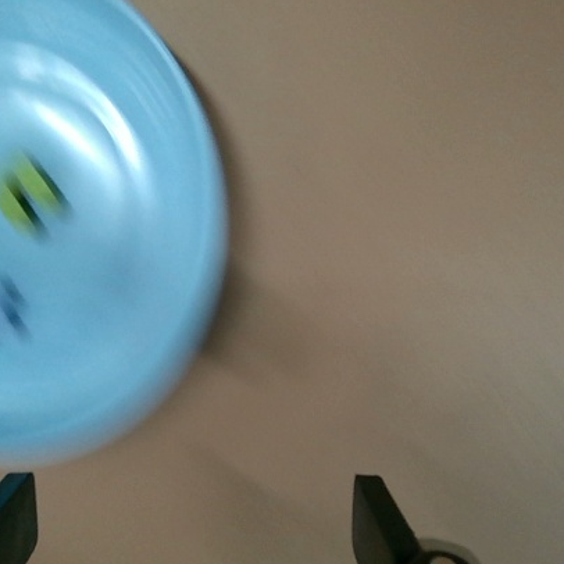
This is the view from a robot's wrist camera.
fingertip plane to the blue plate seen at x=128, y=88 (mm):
56
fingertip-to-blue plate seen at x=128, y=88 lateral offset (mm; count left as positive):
+28
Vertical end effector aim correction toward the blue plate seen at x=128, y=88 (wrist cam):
up
